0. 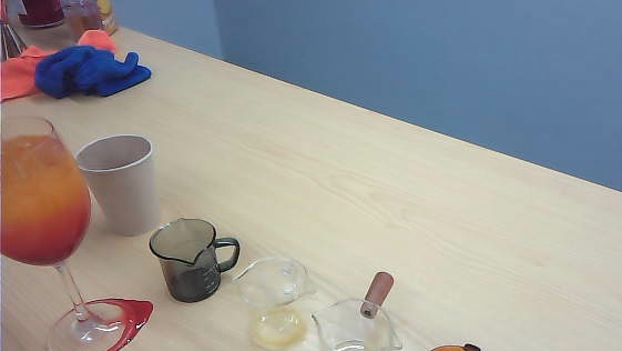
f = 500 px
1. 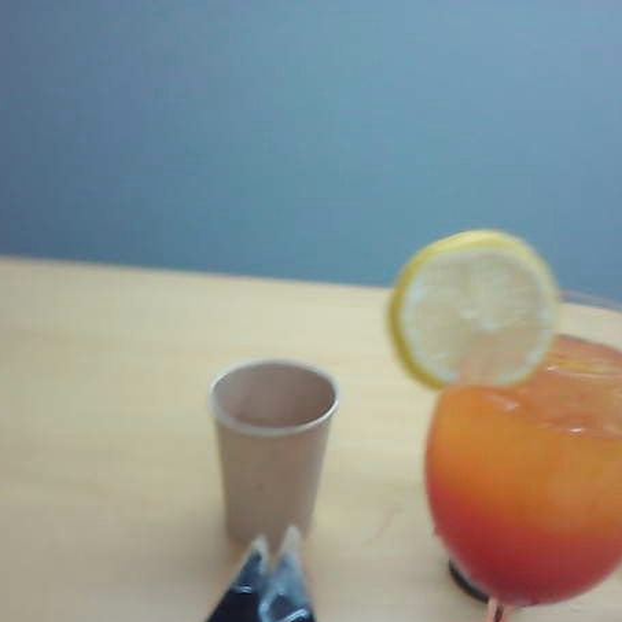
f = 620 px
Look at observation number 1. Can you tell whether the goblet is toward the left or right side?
right
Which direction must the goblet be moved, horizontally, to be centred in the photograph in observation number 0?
right
